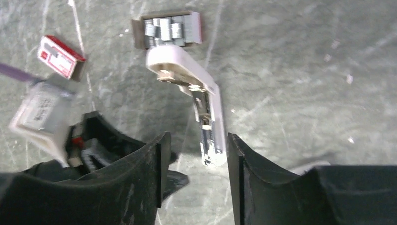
Operator: Which is farther away in this picture, the red-and-white box near x=61, y=56 or the long white stapler near x=201, y=100? Return JSON.
Robot: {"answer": "red-and-white box"}
Operator: The staples near x=166, y=28 — depth, in cm? Return JSON.
Robot: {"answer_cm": 26.7}
Operator: From the camera, how far is the spot at x=269, y=37, in cm? Return JSON.
Robot: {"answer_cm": 23.6}
